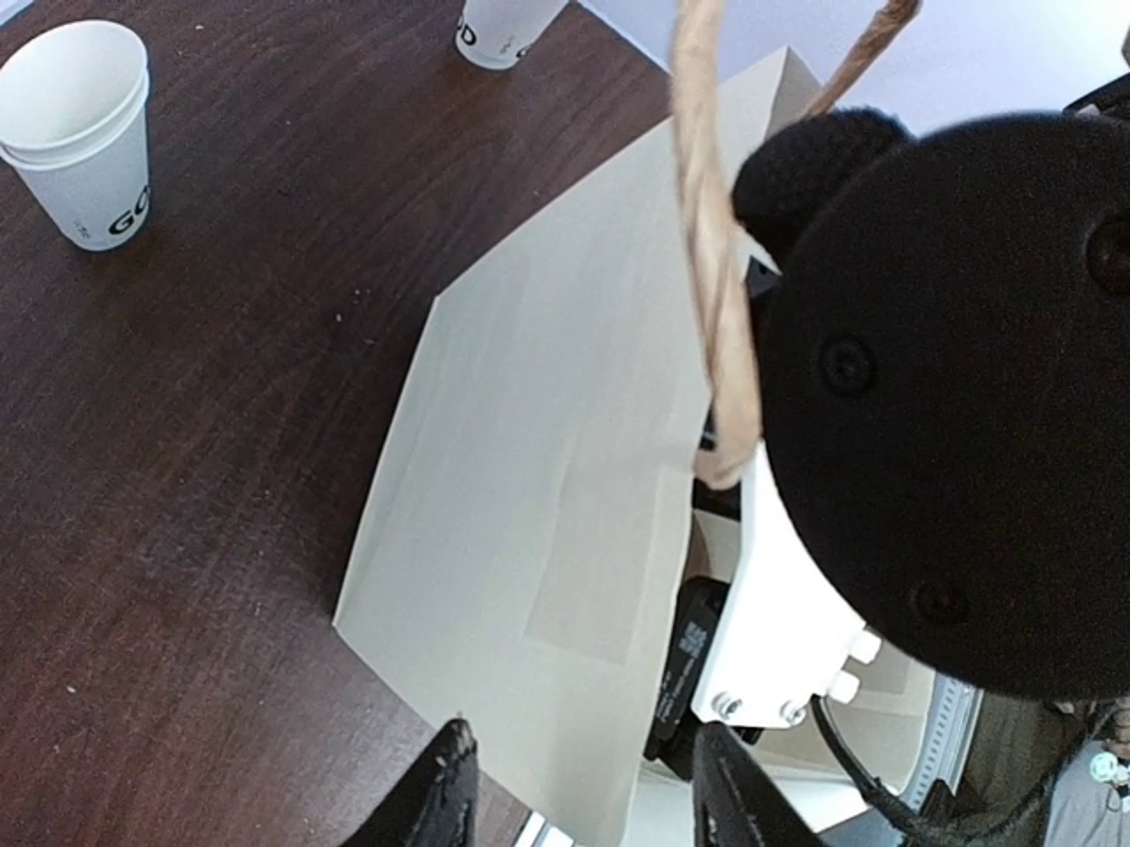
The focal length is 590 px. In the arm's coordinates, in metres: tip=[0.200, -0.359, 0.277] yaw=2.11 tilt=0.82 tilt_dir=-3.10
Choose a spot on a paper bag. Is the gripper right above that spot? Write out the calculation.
Paper bag: pixel (587, 371)
Going straight down, the gripper lands at: (378, 638)
Offset right in the picture ≈ 0.020 m
Offset up in the picture ≈ 0.088 m
Picture right, in the arm's axes = (cos(yaw), sin(yaw)) = (cos(2.11), sin(2.11)) = (-0.513, 0.858)
Picture up, in the arm's axes = (-sin(yaw), cos(yaw)) = (-0.858, -0.513)
Move = offset right × picture right + offset up × picture up = 0.020 × (-0.513, 0.858) + 0.088 × (-0.858, -0.513) = (-0.086, -0.028) m
New position = tip + move = (0.200, -0.359) + (-0.086, -0.028) = (0.114, -0.387) m
Length of the move = √((-0.086)² + (-0.028)²) = 0.090 m
Lined up (within 0.02 m)? 0.090 ≥ 0.02, so no
